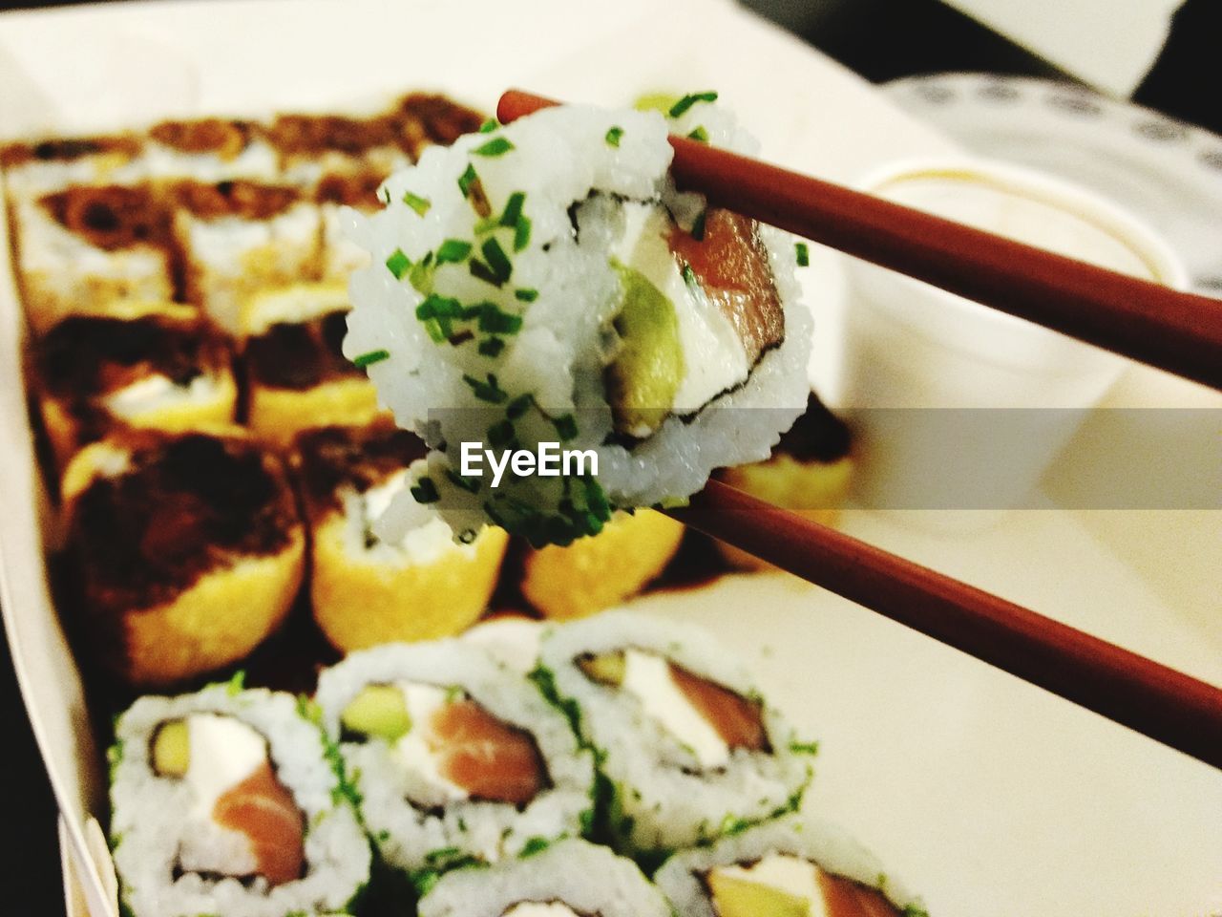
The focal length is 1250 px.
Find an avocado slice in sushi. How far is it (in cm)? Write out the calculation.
Location: (644, 356)
Edges: (642, 437), (644, 275)
Apparent size = √((644 − 642)² + (437 − 275)²) = 162 px
Physical size ≈ 1.7 cm
Distance = focal length × physical size / apparent size = 1250 × 1.7 / 162 = 13.1 cm
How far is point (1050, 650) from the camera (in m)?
0.129
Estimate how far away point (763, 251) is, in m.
0.142
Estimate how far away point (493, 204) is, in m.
0.122
